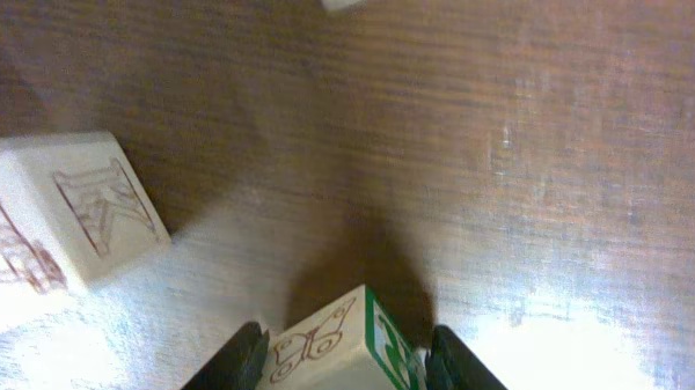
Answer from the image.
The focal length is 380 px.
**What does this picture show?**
A close-up, slightly blurry view of pale blocks with printed or carved designs on a brown wood-grain surface, one of them between dark gripper fingers at the bottom edge.

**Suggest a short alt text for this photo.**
Toy blocks on a wooden surface

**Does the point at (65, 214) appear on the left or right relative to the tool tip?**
Left

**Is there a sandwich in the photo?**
No, there isn't a sandwich in view.

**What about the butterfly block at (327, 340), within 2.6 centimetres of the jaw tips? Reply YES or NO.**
YES

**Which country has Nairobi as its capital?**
Nairobi is the capital of Kenya.

